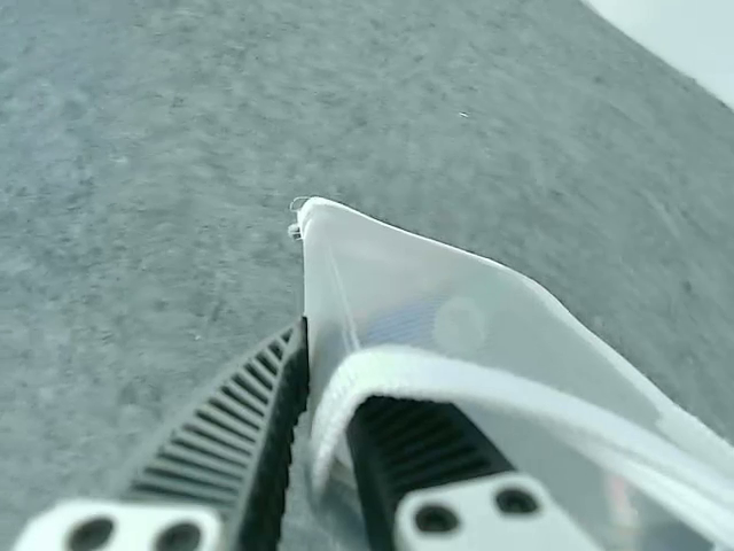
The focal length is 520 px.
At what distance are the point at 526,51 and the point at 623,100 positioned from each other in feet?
0.235

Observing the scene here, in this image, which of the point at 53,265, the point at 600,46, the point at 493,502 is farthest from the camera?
the point at 600,46

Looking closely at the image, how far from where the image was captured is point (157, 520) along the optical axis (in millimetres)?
72

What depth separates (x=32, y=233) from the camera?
0.847ft

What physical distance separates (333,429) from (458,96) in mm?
268

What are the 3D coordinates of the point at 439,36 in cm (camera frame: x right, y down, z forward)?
(4.7, -15.6, 33.2)

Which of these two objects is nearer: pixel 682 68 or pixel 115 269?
pixel 115 269

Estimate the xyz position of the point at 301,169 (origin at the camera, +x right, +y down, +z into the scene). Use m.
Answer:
(-0.037, -0.063, 0.290)

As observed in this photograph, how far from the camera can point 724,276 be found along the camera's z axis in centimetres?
31.4

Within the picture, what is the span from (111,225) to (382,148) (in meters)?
0.153

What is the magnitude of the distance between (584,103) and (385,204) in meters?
0.155

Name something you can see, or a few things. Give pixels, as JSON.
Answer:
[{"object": "pouch", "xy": [460, 334]}]

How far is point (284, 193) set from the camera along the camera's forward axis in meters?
0.285

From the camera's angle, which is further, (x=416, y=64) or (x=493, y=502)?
(x=416, y=64)

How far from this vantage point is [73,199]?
266mm

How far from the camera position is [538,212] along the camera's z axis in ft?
1.009

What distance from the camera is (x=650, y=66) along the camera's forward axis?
356 mm

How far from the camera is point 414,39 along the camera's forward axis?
1.076ft
